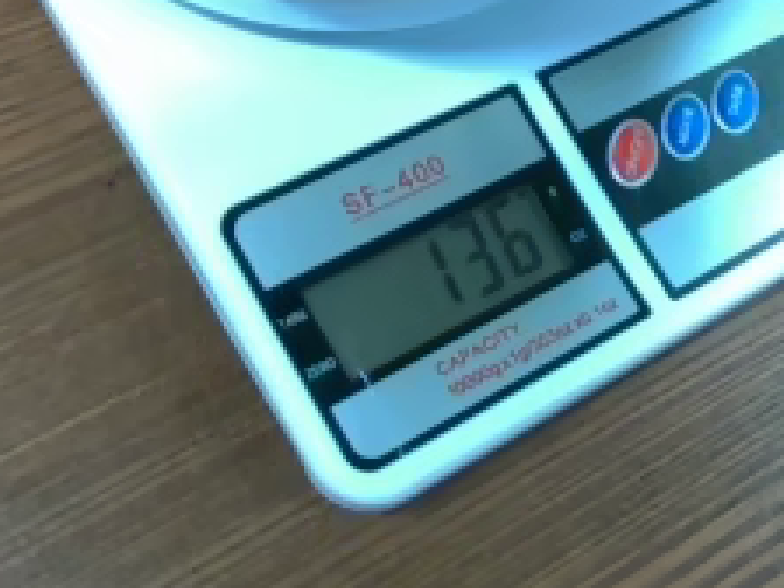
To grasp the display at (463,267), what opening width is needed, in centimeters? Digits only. 2.0
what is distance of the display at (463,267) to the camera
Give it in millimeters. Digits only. 222
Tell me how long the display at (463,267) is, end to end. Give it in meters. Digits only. 0.050
